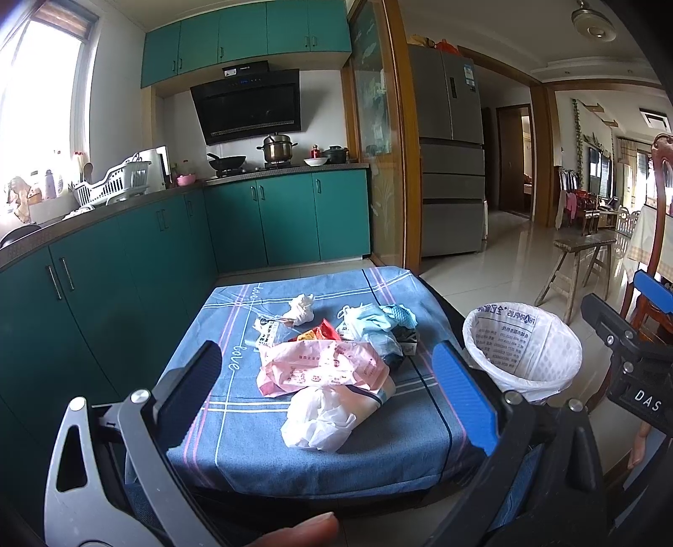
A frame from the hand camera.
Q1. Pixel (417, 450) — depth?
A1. Approx. 9.5 inches

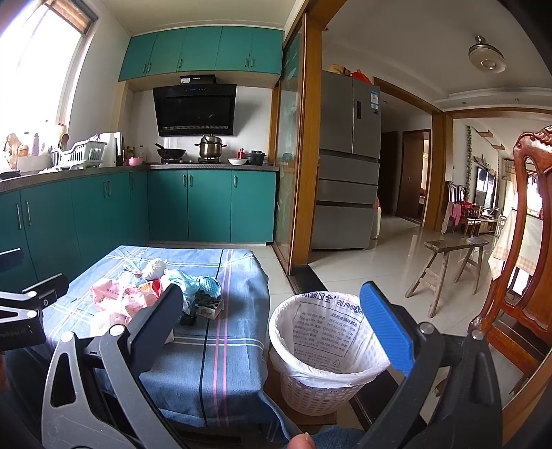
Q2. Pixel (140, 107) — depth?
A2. Approx. 77.4 inches

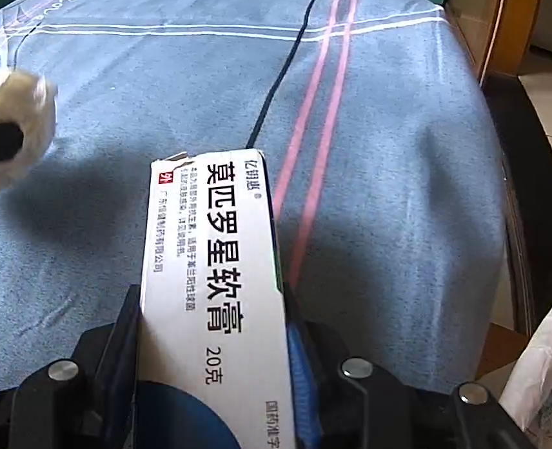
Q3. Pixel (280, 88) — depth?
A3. Approx. 8.7 inches

